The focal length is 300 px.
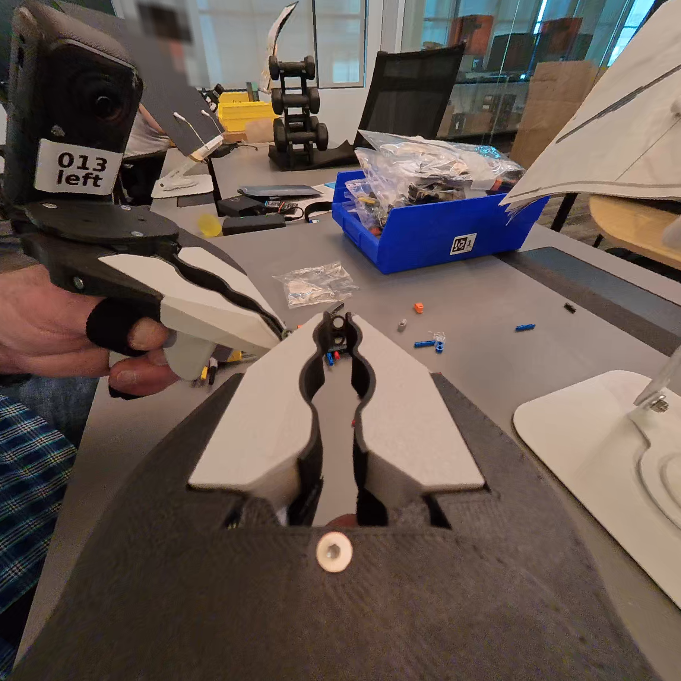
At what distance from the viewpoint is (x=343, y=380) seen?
0.305 metres

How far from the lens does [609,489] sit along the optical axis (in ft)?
0.719

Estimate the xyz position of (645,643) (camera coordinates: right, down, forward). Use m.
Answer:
(0.164, 0.163, 0.161)

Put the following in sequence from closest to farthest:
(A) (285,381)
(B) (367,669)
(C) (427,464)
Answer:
1. (B) (367,669)
2. (C) (427,464)
3. (A) (285,381)

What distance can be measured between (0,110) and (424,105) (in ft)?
14.452

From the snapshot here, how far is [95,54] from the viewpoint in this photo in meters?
0.131

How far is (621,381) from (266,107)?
6.052 ft

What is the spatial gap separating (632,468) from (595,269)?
364 millimetres

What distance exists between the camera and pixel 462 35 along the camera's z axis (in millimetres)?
4340

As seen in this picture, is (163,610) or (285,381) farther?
(285,381)

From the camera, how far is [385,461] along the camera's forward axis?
0.068 m

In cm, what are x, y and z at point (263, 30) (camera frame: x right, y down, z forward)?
(-95.4, -379.6, 372.2)

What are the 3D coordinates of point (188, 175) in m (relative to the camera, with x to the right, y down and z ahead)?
(-0.526, -0.566, 1.032)

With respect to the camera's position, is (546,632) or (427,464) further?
(427,464)

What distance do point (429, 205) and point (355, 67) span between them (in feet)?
17.638

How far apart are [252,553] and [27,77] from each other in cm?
20.2

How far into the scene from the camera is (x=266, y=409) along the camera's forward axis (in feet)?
0.265

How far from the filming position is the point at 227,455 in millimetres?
69

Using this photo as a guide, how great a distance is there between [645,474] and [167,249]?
1.205ft

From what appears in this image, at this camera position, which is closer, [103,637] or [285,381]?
[103,637]

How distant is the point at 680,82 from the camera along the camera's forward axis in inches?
7.66

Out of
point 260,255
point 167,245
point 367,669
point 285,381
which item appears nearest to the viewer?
point 367,669

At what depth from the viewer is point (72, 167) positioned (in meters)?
0.159
